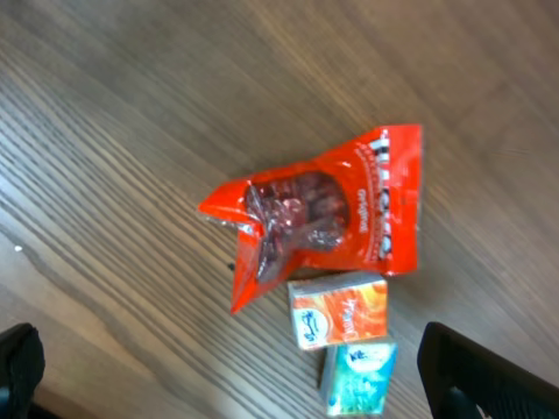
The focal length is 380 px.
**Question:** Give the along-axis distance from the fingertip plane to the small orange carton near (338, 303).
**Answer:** 15 cm

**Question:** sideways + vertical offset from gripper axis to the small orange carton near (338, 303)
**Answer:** right by 8 cm / down by 12 cm

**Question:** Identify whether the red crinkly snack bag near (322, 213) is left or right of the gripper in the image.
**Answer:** right

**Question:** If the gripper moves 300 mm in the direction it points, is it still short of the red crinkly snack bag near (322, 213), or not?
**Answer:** no

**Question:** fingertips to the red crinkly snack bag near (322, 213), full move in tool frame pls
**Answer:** right by 6 cm / down by 4 cm / forward by 15 cm

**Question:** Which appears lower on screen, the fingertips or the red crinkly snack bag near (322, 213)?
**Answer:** the fingertips

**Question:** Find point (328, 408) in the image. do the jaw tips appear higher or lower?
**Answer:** higher

